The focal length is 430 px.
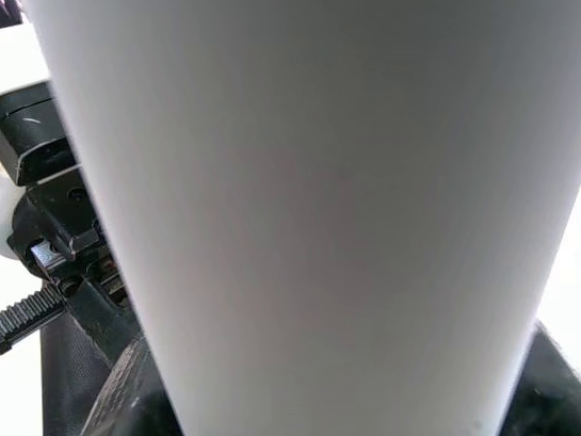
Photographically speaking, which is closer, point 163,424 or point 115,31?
point 115,31

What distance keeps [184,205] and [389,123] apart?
2.0 cm

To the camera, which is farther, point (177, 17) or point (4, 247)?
point (4, 247)

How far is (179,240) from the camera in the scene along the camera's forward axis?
43 millimetres

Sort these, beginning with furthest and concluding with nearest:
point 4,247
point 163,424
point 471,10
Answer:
1. point 4,247
2. point 163,424
3. point 471,10

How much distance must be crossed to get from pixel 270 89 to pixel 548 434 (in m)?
0.058

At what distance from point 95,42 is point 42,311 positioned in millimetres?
130

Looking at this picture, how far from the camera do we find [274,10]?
3.2 cm

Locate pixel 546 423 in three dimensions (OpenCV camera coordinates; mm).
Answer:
(34, 28, 57)

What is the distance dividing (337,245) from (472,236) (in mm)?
13

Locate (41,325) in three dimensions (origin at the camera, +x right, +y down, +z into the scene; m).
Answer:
(-0.084, 0.036, 0.142)

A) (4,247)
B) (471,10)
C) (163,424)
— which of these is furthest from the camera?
(4,247)

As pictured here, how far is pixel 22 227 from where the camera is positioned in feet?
0.436

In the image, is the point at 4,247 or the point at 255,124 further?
the point at 4,247

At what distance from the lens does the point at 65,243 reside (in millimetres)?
130

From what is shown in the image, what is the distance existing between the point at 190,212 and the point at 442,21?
2.7 centimetres

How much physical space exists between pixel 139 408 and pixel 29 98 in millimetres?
106

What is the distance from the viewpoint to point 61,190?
131 mm

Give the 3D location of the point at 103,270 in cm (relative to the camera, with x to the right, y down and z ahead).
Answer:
(-6.1, 1.7, 13.9)

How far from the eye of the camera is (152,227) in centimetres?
4.4

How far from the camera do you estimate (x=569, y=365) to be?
0.199 ft

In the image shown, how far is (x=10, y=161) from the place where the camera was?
4.84 inches

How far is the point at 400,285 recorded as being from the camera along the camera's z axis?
0.042 m
